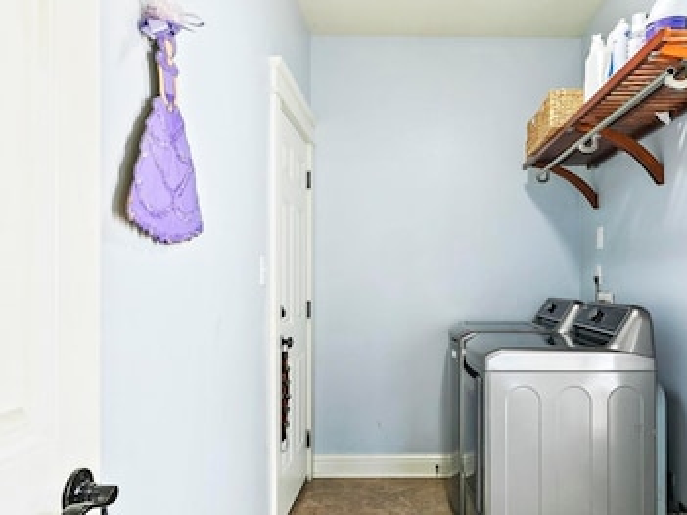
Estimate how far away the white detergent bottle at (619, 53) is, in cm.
184.0
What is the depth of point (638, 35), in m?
1.794
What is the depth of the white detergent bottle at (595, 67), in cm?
198.0
